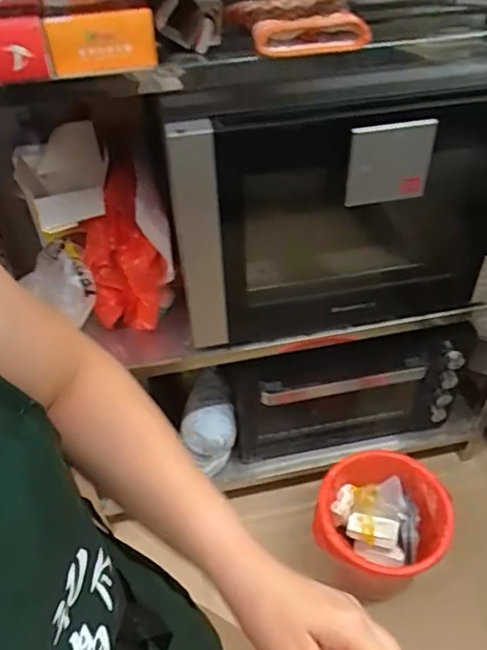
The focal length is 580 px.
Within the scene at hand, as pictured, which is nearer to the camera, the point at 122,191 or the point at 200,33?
the point at 200,33

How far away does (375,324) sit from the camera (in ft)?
3.740

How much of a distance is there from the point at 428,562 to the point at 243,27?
103.6 centimetres

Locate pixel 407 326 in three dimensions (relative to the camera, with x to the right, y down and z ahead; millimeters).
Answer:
(335, 2, 1180)

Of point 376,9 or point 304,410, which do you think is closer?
point 376,9

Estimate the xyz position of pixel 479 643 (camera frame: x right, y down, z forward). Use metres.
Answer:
(0.532, 0.717, 1.314)

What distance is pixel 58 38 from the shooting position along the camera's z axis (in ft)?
2.175

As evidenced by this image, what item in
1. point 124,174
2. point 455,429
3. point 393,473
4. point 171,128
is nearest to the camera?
point 171,128

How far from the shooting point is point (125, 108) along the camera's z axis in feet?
3.420

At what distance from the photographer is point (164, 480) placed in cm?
40.5

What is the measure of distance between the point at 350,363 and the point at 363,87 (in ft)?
1.916

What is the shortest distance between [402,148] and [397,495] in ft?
2.697

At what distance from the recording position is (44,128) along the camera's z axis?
130.6cm

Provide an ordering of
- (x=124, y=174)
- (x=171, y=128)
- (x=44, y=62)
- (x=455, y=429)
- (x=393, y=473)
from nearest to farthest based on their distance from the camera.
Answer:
(x=44, y=62) < (x=171, y=128) < (x=124, y=174) < (x=393, y=473) < (x=455, y=429)

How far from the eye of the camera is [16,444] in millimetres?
286

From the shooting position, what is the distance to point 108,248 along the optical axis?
1.052 m

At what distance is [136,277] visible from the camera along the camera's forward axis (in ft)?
3.370

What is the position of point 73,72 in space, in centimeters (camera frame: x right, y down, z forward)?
(-20.0, -29.7, 68.0)

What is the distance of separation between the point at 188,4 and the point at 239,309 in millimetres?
540

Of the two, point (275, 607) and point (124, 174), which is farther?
point (124, 174)

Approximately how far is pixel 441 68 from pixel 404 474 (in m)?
0.875

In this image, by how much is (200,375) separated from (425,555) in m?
0.632

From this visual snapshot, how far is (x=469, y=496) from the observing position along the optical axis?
1553mm
